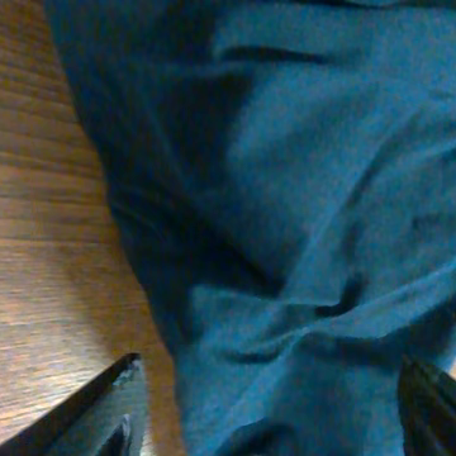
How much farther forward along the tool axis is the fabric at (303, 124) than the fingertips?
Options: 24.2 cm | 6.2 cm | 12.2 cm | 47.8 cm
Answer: 6.2 cm
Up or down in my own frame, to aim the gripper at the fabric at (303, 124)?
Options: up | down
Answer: up
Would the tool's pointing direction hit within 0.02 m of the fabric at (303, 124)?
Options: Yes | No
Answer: No
